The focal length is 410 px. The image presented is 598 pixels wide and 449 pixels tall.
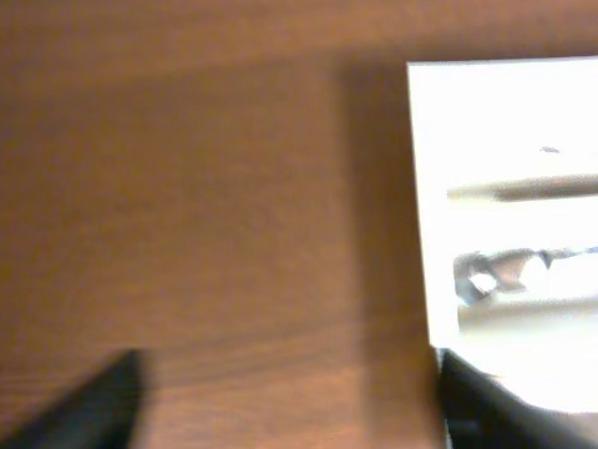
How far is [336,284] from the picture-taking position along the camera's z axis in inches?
13.37

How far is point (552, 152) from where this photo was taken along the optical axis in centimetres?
36.1

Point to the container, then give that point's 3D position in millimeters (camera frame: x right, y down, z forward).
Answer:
[552, 125], at (226, -89, 363)

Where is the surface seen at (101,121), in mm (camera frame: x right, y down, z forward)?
(-166, -87, 336)

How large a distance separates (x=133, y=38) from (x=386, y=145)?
0.24m

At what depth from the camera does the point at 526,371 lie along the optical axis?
346mm

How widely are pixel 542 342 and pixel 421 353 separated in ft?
0.35

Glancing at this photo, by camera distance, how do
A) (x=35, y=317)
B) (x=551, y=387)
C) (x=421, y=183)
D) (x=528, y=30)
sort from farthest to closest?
1. (x=528, y=30)
2. (x=551, y=387)
3. (x=35, y=317)
4. (x=421, y=183)

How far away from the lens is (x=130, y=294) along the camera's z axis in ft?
1.07

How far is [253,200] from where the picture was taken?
0.34m

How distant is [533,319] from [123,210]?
1.180ft

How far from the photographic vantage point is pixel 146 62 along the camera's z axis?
1.126ft

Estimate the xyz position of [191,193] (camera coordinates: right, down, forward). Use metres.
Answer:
(-0.090, -0.025, 0.336)

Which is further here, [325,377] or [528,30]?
[528,30]

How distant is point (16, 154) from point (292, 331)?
10.68 inches

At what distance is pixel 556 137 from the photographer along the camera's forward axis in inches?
14.26

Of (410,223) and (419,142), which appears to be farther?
(410,223)

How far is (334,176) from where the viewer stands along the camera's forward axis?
34.7 centimetres
